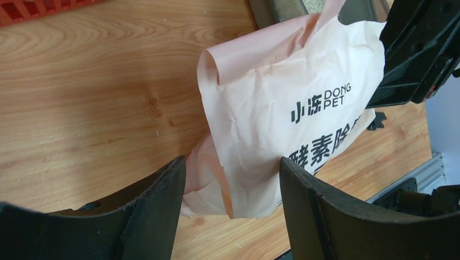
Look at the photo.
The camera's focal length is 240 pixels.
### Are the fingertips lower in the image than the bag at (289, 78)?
yes

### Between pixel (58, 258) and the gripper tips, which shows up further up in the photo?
the gripper tips

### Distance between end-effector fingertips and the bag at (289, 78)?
2.4 in

